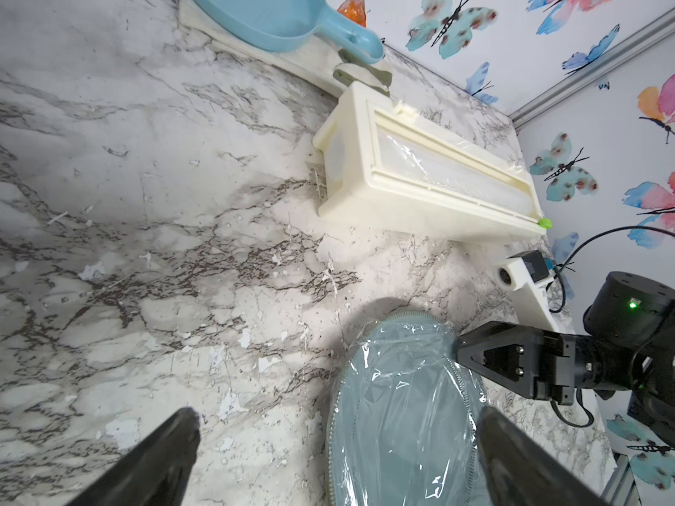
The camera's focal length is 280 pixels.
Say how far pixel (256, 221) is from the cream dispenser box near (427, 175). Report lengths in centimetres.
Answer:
about 16.2 centimetres
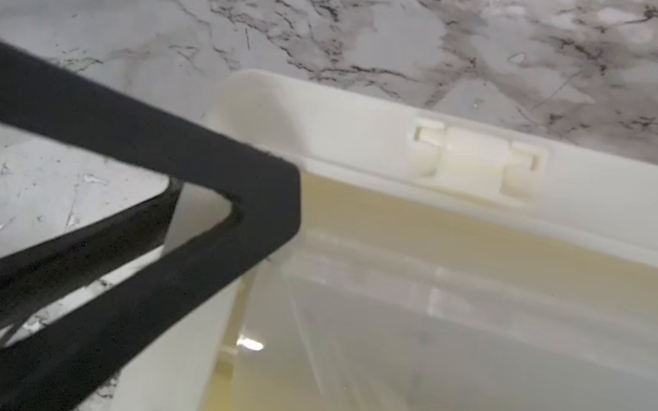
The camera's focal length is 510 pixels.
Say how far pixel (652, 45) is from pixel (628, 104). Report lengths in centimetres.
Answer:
about 2.4 centimetres
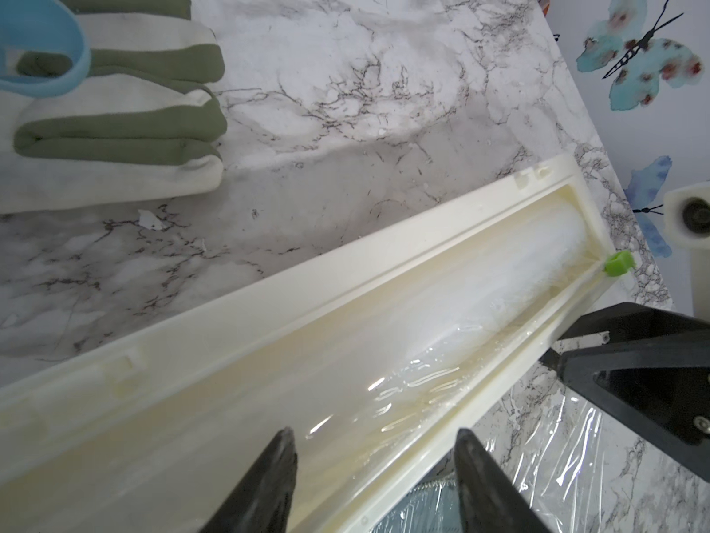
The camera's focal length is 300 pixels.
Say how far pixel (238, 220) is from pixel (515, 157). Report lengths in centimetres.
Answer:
about 28.8 centimetres
